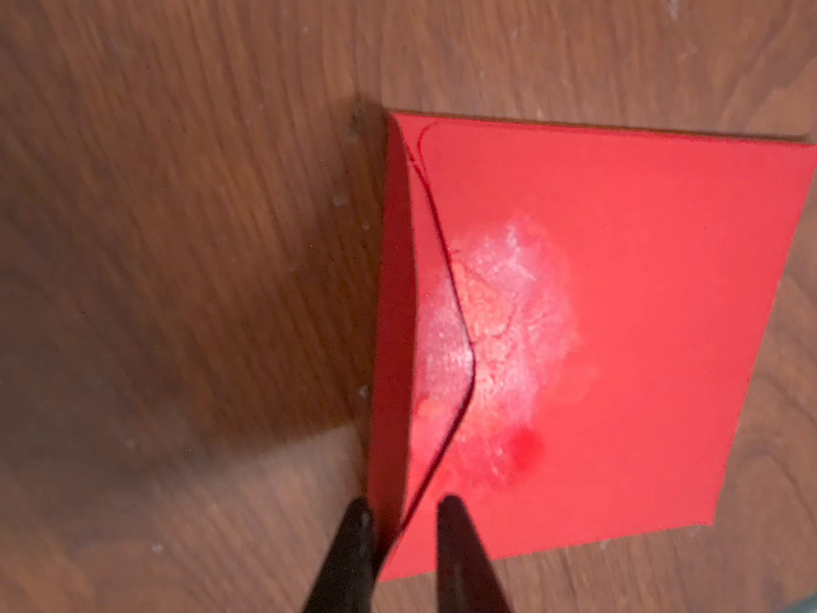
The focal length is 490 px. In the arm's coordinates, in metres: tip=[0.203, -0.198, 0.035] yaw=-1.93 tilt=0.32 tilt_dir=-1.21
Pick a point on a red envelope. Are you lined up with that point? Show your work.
Red envelope: pixel (615, 329)
Spot straight below the gripper: (406, 505)
Error right in the picture ≈ 0.055 m
Error up in the picture ≈ 0.021 m
Picture right, in the arm's axes = (cos(yaw), sin(yaw)) = (cos(-1.93), sin(-1.93)) = (-0.352, -0.936)
Picture up, in the arm's axes = (-sin(yaw), cos(yaw)) = (0.936, -0.352)
Move = error right × picture right + error up × picture up = 0.055 × (-0.352, -0.936) + 0.021 × (0.936, -0.352) = (0.000, -0.059) m
New position = tip + move = (0.203, -0.198) + (0.000, -0.059) = (0.203, -0.257) m
Length of the move = √(0.000² + (-0.059)²) = 0.059 m
Lined up (within 0.02 m)? 0.059 ≥ 0.02, so no
